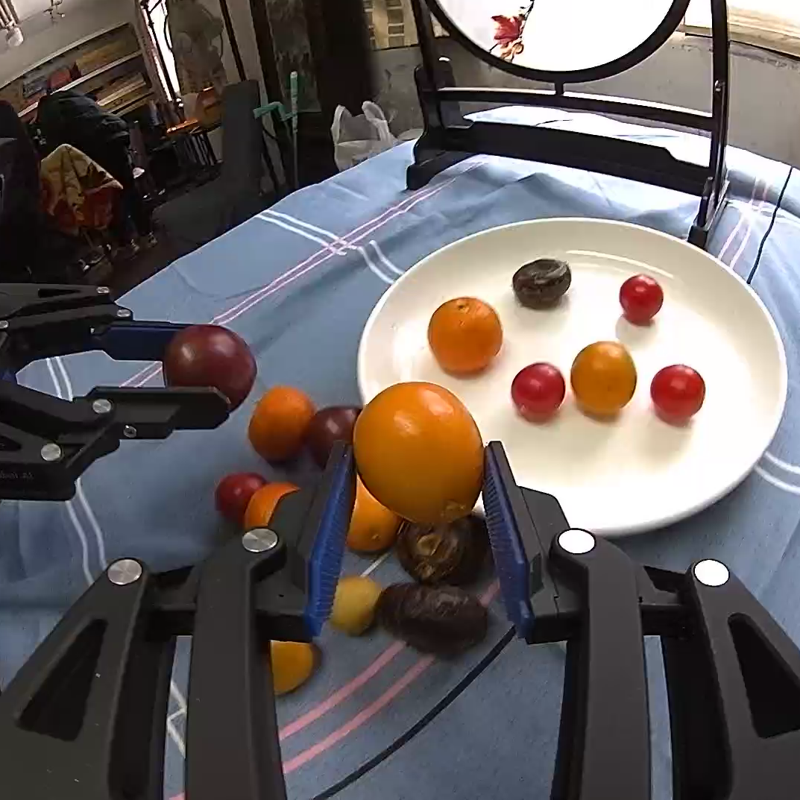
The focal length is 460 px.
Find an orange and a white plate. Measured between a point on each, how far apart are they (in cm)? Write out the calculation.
Orange: pixel (418, 451), depth ≈ 10.8 cm
White plate: pixel (745, 465), depth ≈ 16.1 cm
Difference across the image ≈ 14.9 cm
Depth difference = 16.1 − 10.8 = 5.3 cm
Distance = √(difference across the image² + depth difference²) = √(14.9² + 5.3²) = 15.8 cm
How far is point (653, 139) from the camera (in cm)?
52.4
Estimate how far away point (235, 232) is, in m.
0.522
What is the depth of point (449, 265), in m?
0.340
